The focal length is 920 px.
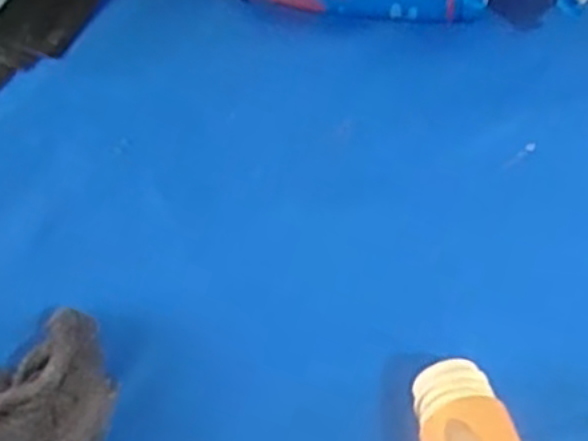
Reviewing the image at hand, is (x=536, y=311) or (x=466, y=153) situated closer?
(x=536, y=311)

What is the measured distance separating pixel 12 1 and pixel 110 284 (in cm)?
17.3

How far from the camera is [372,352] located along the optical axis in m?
0.39

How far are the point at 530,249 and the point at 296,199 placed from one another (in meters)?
0.11

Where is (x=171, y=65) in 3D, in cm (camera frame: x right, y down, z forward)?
(-5.9, -7.5, 46.5)

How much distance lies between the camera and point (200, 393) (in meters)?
0.39

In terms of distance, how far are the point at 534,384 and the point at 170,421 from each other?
15.2 cm

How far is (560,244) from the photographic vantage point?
0.40 m

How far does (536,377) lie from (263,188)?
15.2cm

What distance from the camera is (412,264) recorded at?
1.338 feet

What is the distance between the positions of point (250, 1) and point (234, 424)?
0.21m

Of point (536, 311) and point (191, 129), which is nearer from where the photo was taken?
point (536, 311)

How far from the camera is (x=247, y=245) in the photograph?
421mm

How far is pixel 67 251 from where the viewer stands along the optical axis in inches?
16.64

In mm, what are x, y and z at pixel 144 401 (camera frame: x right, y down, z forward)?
(-62, 76, 385)

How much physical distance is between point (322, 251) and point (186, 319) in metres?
0.07

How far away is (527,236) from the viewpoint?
407 millimetres

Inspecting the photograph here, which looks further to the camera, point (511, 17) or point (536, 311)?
point (511, 17)

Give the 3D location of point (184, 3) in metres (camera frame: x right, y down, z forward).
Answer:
(-0.054, -0.108, 0.481)

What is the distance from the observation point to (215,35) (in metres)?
0.47

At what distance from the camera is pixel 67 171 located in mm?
443
